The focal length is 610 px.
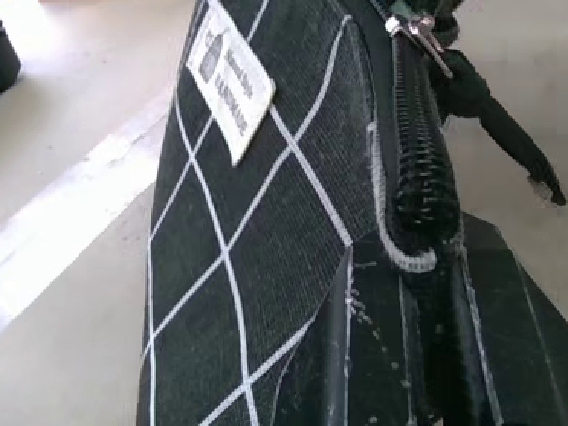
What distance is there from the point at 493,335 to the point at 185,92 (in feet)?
0.54

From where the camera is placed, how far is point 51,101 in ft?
1.16

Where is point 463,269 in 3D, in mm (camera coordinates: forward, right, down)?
(72, 22, 7)

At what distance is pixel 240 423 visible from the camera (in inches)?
4.82

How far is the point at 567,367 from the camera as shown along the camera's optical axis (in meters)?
0.06

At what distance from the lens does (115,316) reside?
195 mm

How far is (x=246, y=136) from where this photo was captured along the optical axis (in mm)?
157

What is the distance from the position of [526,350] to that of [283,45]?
10.5cm

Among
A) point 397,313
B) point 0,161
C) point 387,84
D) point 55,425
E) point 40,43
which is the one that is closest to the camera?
point 397,313

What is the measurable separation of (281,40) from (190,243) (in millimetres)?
64

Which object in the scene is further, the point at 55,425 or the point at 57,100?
the point at 57,100

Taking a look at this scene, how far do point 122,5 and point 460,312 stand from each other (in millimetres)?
443

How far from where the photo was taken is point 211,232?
166 millimetres

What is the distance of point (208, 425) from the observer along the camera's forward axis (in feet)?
0.44

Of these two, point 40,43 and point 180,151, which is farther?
point 40,43

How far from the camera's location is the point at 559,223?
6.38 inches

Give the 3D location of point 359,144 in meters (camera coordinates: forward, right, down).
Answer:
(0.104, 0.013, -0.012)

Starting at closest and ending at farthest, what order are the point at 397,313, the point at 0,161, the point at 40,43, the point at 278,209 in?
the point at 397,313 → the point at 278,209 → the point at 0,161 → the point at 40,43

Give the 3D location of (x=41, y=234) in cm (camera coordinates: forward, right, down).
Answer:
(24.7, -9.4, 0.8)

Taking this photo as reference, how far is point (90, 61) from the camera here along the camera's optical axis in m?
0.38

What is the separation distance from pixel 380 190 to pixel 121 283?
0.14m

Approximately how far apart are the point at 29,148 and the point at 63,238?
0.306 feet

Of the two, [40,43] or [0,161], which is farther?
[40,43]
